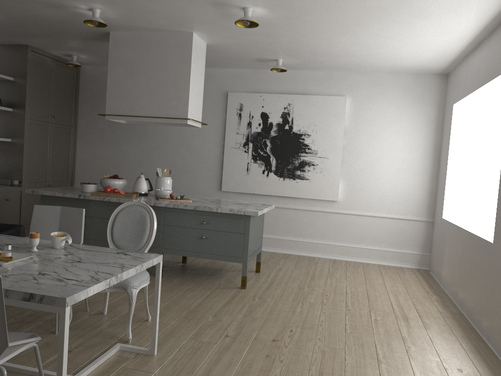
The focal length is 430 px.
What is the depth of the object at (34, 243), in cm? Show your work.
Endpoints: (34, 232), (34, 251)
Real size ≈ 10.6 cm
Size in the image = 251 − 232 = 19 px
Depth = focal length × real size / size in the image = 430 × 10.6 / 19 = 239.9 cm
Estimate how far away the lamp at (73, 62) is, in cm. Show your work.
Endpoints: (65, 63), (79, 63)
Real size ≈ 18.8 cm
Size in the image = 79 − 65 = 14 px
Depth = focal length × real size / size in the image = 430 × 18.8 / 14 = 577.4 cm
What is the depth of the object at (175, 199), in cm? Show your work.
Endpoints: (155, 198), (191, 200)
Real size ≈ 35.5 cm
Size in the image = √((191 − 155)² + (200 − 198)²) = 36 px
Depth = focal length × real size / size in the image = 430 × 35.5 / 36 = 424.0 cm
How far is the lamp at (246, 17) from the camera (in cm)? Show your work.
Endpoints: (234, 23), (258, 23)
Real size ≈ 19.2 cm
Size in the image = 258 − 234 = 24 px
Depth = focal length × real size / size in the image = 430 × 19.2 / 24 = 344.0 cm
